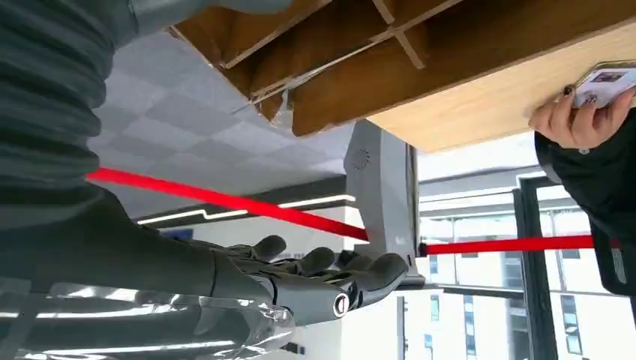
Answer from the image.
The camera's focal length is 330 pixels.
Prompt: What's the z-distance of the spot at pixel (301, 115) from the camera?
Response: The camera is separated from the spot at pixel (301, 115) by 22.1 cm.

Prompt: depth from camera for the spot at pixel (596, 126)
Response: The spot at pixel (596, 126) sits 42.0 cm from the camera.

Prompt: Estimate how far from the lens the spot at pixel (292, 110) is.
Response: In this image, the depth of the spot at pixel (292, 110) is roughly 23.2 cm.

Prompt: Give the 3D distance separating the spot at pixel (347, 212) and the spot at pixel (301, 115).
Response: The distance separating the spot at pixel (347, 212) and the spot at pixel (301, 115) is roughly 325.3 cm.

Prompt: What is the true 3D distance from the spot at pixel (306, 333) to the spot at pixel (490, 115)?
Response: Taking depth into account, the spot at pixel (306, 333) and the spot at pixel (490, 115) are 337.3 cm apart.

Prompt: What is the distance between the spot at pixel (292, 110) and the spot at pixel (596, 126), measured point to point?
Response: From the spot at pixel (292, 110) to the spot at pixel (596, 126) it is 42.7 cm.

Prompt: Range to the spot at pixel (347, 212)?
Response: The spot at pixel (347, 212) appears at a camera distance of 343.8 cm.

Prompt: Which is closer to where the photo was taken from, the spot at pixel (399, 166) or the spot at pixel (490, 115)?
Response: Looking at the spot at pixel (399, 166) and the spot at pixel (490, 115), the camera sits closer to the spot at pixel (490, 115).

